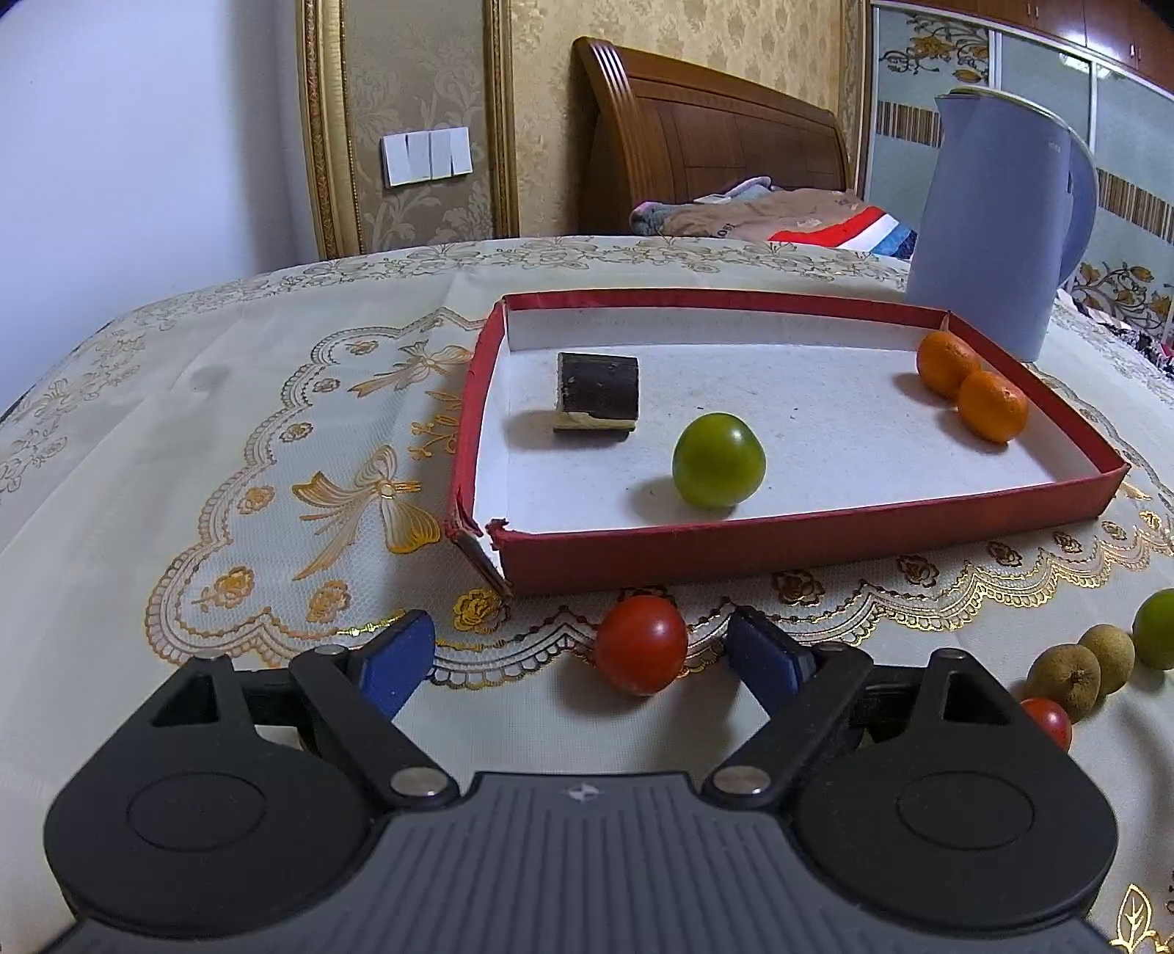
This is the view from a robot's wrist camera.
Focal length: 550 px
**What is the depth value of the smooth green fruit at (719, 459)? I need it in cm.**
18.9

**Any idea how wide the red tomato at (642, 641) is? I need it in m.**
0.025

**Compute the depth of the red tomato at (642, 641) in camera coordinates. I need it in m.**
0.138

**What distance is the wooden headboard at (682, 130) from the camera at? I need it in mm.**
1171

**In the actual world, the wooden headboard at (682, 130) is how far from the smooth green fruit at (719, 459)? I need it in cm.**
134.7

